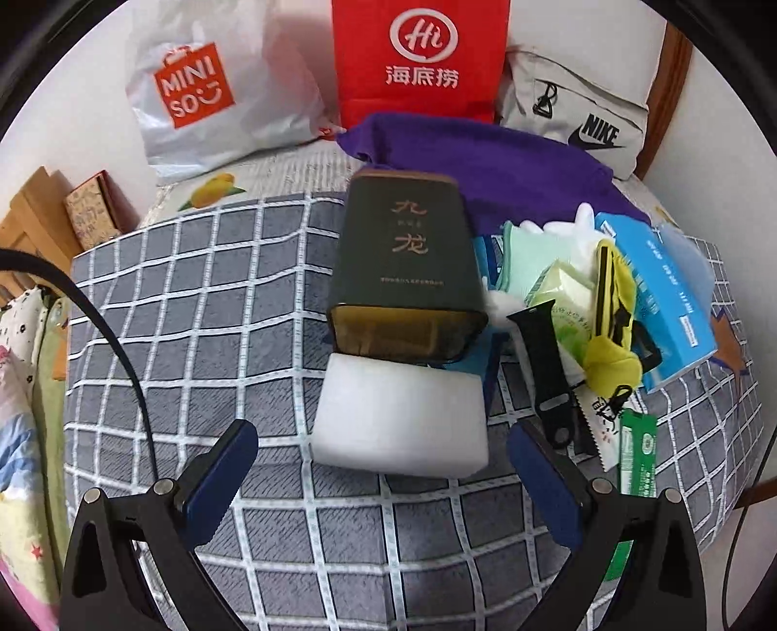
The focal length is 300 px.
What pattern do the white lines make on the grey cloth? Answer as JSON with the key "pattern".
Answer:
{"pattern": "grid"}
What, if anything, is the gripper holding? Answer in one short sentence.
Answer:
The gripper is not holding anything.
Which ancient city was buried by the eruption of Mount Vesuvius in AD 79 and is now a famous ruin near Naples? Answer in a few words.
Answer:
Pompeii
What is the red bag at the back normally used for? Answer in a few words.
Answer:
Carrying items
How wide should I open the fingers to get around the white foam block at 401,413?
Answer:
5.4 cm.
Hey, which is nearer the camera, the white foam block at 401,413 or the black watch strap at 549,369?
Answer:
The white foam block.
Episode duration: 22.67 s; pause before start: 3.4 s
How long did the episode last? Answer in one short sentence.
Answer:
The episode lasted 22.67 s.
